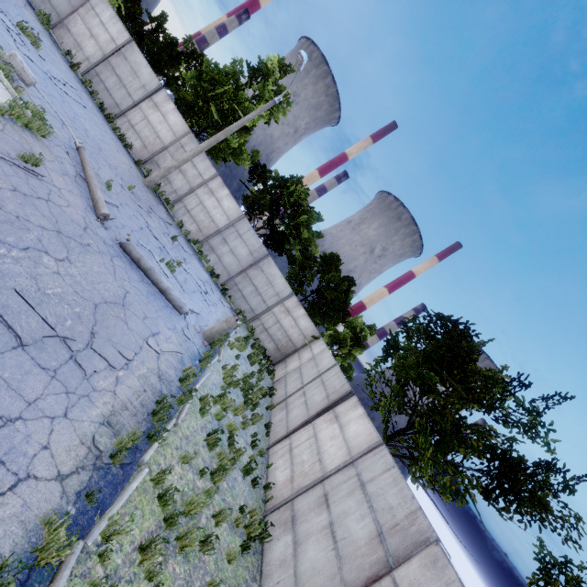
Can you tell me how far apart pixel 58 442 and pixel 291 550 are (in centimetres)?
535

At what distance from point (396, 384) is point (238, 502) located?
25.8ft

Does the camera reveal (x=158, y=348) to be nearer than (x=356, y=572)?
No

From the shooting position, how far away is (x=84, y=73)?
1703 centimetres

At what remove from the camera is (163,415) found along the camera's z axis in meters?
6.07

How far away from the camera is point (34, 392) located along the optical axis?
13.8ft

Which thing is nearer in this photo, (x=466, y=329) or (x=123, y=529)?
(x=123, y=529)

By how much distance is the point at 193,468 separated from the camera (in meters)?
6.39

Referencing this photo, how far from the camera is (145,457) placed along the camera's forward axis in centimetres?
516

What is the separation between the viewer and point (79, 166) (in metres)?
9.92

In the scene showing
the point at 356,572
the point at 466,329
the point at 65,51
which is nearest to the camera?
the point at 356,572

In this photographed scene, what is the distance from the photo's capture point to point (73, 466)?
13.5ft

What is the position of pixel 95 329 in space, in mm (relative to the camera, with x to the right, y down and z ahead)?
(-4104, 752, 6094)

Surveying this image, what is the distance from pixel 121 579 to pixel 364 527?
438 cm

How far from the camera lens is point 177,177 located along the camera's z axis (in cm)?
1789

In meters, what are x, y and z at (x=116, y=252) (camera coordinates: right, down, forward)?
(-5.32, -1.23, 8.84)

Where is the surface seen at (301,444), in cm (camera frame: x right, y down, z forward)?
(26, 502, 977)

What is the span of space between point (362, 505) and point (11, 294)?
7.81 m

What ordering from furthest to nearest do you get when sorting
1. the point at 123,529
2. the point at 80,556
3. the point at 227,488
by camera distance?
the point at 227,488 > the point at 123,529 > the point at 80,556

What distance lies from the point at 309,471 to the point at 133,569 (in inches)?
206

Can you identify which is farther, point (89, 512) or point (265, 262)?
point (265, 262)

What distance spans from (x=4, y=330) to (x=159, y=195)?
15.1m

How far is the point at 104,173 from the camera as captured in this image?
38.1 feet
